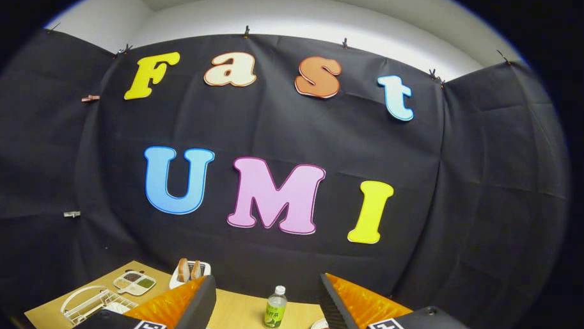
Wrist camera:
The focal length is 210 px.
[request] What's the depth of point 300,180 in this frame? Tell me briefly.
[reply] Estimated at 79.8 centimetres.
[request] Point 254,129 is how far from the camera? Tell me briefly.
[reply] That's 81.4 centimetres.
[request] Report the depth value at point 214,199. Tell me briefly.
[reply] Depth: 76.2 centimetres.
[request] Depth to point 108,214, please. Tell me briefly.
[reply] Point 108,214 sits about 71.9 centimetres away.
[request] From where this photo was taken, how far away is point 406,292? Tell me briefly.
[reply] It's roughly 73.6 centimetres from the lens.
